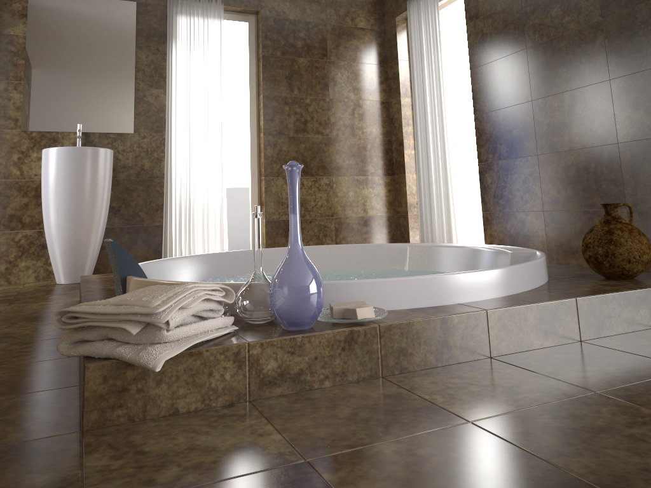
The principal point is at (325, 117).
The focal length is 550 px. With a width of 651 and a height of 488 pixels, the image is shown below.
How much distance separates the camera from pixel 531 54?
11.9 feet

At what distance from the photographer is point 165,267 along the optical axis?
2630 mm

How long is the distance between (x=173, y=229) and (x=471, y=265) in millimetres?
2428

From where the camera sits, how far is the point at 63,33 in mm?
4182

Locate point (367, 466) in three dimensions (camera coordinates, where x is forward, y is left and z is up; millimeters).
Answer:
(873, -66, -555)

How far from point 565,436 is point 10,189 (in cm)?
393

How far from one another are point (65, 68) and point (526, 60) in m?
3.34

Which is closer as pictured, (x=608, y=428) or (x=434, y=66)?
(x=608, y=428)

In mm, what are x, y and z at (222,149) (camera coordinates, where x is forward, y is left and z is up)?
(4488, 844, -261)

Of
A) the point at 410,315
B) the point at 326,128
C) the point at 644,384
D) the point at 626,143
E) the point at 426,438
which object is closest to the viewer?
the point at 426,438

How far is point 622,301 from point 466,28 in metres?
2.84

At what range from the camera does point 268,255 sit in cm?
314

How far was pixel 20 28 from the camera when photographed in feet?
13.4

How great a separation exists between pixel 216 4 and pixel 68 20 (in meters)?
1.17

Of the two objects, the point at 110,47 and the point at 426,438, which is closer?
the point at 426,438

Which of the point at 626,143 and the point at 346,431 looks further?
the point at 626,143

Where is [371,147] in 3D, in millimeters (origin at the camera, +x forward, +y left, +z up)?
(5104, -428, -273)

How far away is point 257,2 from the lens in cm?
489

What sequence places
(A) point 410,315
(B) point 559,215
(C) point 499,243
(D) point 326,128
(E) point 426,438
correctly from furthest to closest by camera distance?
(D) point 326,128, (C) point 499,243, (B) point 559,215, (A) point 410,315, (E) point 426,438

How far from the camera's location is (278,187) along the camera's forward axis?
15.3 feet

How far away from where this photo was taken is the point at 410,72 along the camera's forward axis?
518cm

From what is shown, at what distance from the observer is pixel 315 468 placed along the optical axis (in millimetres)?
873

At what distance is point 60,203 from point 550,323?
3.14 m
